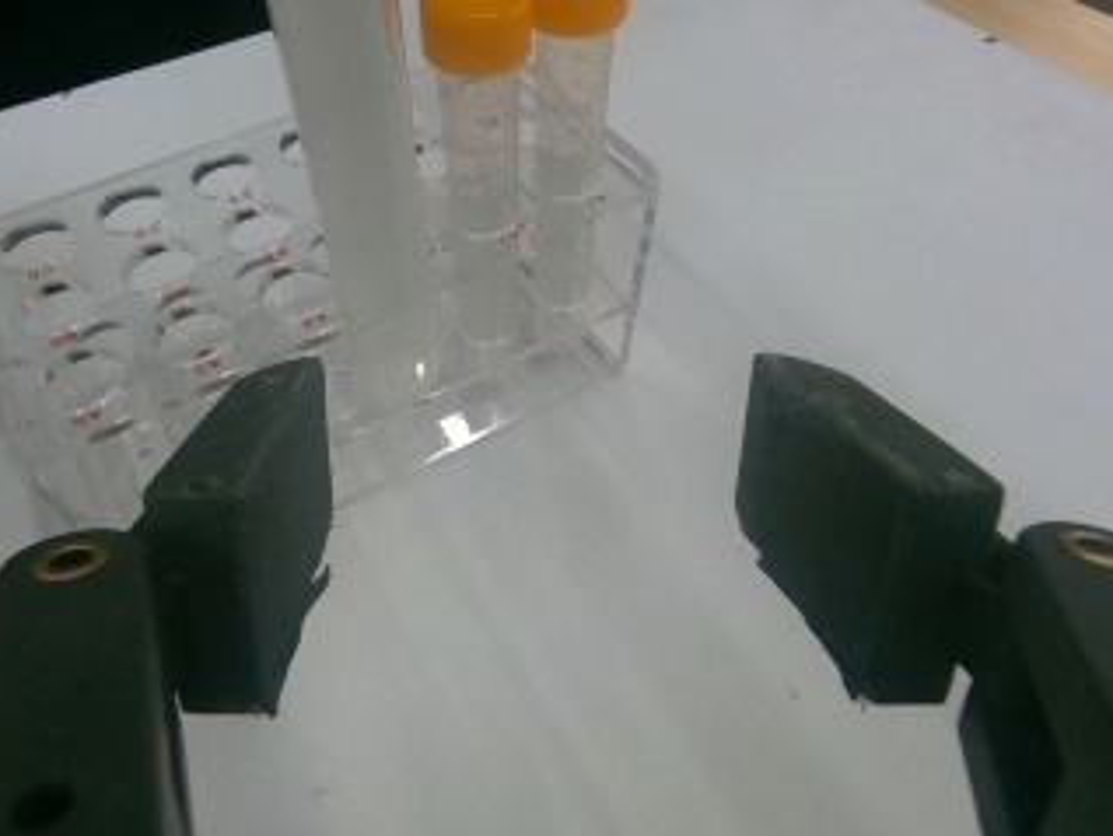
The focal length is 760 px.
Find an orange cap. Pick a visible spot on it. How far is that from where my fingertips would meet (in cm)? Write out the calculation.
Where the fingertips would meet: pixel (541, 478), depth ≈ 11.2 cm
Orange cap: pixel (460, 43), depth ≈ 13.6 cm
Ahead = object depth - fingertip depth = 13.6 - 11.2 = 2.4 cm
Right of the fingertips ≈ -1.3 cm
Down from the fingertips ≈ -7.6 cm
Total distance = √(ahead² + right² + down²) = √(2.4² + (-1.3)² + (-7.6)²) = 8.1 cm
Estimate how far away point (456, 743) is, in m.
0.177
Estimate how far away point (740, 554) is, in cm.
20.1
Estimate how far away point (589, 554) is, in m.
0.203
